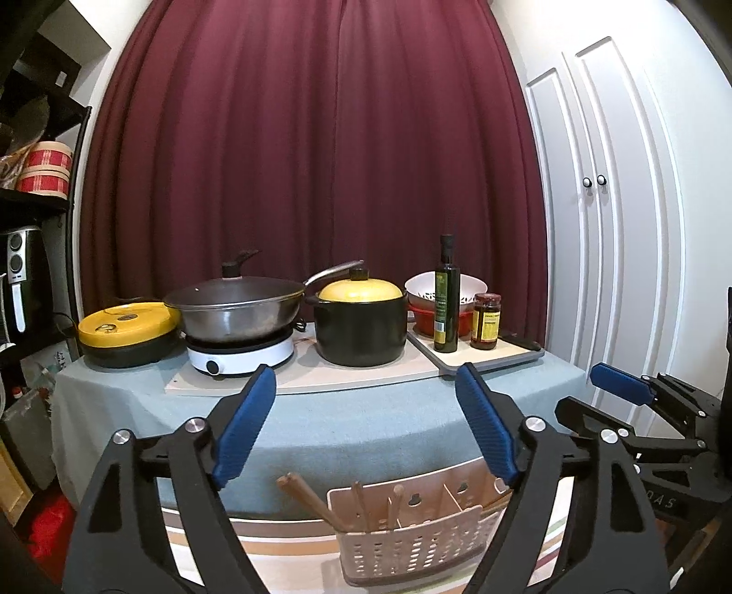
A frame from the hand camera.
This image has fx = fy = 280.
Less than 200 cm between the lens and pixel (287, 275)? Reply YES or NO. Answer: YES.
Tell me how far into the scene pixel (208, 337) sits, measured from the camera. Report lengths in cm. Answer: 47.7
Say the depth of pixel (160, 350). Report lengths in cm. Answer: 51.0
